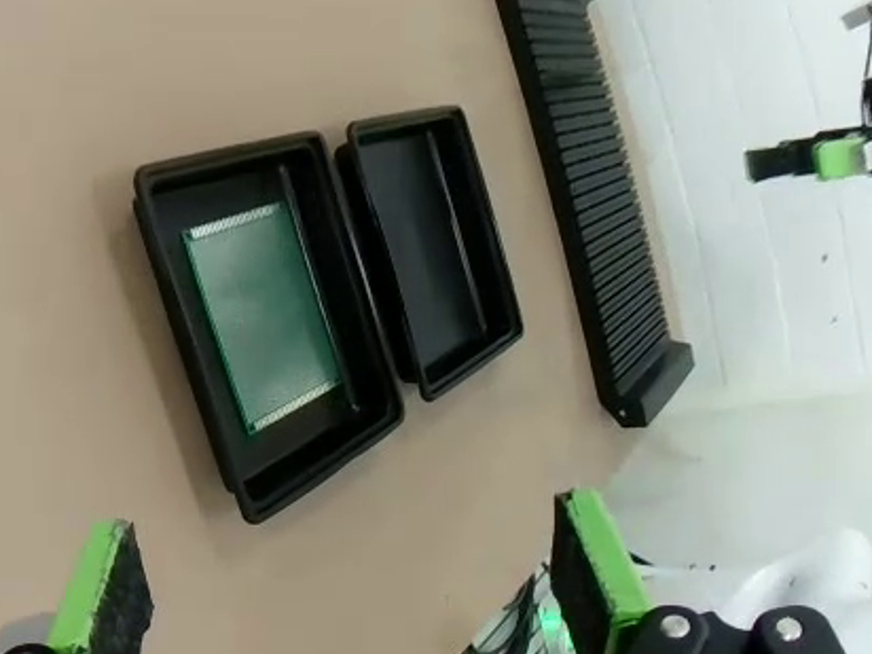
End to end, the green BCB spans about 0.117 m.
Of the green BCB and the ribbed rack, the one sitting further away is the ribbed rack.
